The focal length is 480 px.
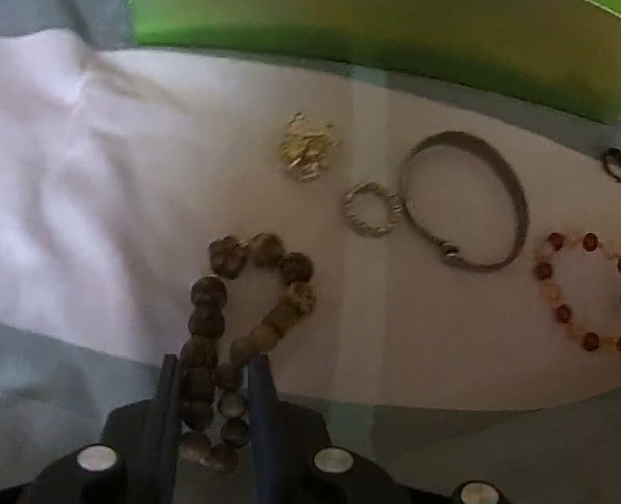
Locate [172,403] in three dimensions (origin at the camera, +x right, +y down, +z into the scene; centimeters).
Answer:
(-2.8, 3.2, 9.4)

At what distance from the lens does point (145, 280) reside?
0.146 m

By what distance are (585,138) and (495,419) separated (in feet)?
0.553

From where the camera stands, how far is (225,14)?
0.179 meters

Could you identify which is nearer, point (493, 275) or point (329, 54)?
point (493, 275)

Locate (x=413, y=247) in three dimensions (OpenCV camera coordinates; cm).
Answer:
(3.8, -0.2, 17.6)

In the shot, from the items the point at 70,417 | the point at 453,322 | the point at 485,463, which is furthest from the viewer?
the point at 453,322

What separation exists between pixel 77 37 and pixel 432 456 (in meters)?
0.223

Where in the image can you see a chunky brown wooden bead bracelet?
(252,298)

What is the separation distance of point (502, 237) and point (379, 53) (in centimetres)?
9.6

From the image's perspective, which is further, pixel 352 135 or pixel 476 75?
pixel 476 75

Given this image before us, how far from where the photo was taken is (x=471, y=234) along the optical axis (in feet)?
0.603

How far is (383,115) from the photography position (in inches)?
7.78

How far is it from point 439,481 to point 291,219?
10.3 cm

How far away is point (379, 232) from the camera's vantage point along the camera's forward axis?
174 mm

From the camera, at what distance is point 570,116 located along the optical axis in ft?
0.776

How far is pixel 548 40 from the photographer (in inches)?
7.51

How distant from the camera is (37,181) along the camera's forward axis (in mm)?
151
